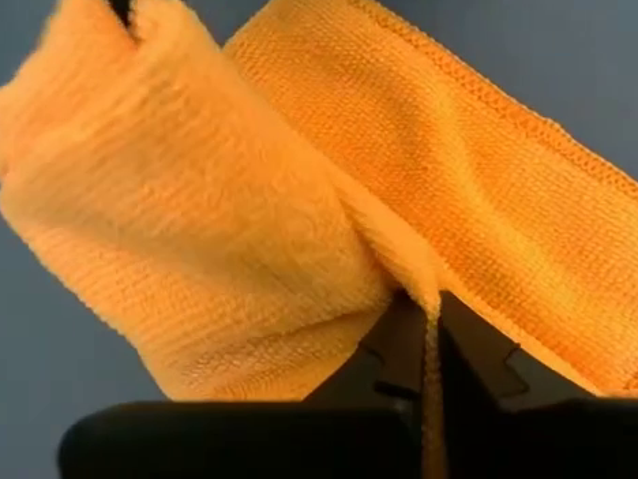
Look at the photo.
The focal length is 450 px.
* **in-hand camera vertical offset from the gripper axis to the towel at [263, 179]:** up: 1.3 inches
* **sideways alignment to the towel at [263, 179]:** left: 1.4 inches
